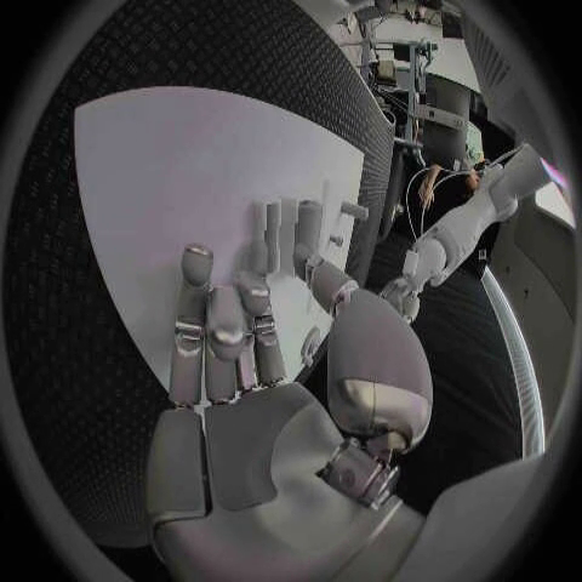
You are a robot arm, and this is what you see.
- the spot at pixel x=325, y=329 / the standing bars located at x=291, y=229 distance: 304mm.
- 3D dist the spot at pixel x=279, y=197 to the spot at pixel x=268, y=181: 18mm.
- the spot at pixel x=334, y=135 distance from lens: 170mm.
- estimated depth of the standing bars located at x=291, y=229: 159mm.
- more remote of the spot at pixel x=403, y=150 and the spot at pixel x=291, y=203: The spot at pixel x=403, y=150.
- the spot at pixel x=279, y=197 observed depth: 139mm.
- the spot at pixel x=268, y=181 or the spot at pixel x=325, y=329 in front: The spot at pixel x=268, y=181.
